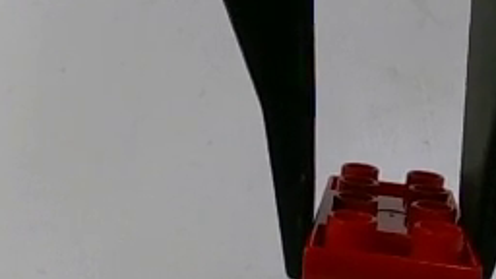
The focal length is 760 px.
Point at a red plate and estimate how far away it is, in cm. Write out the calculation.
Location: (390, 254)
Edge pixels: (310, 235), (475, 256)
Span in the image = sqrt((475 - 310)**2 + (256 - 235)**2) = 166 px
Physical span ~ 3.1 cm
Distance from the camera = focal length * physical span / span in the image = 760 * 3.1 / 166 = 14.2 cm
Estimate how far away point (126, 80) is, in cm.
59.6
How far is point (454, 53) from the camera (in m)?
0.510
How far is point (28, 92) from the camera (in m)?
0.628
